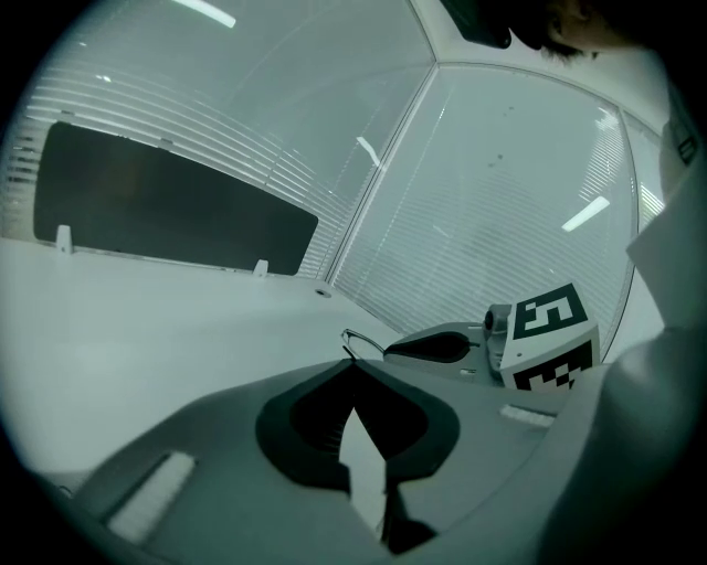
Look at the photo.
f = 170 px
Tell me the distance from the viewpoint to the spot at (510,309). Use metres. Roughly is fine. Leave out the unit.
0.12
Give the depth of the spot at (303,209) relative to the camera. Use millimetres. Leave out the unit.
527
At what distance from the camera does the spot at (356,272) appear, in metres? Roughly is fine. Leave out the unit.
0.74
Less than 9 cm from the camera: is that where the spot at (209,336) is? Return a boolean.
False
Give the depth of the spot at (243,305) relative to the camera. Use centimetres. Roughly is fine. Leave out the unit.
33
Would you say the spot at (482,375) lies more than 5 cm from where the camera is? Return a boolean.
True
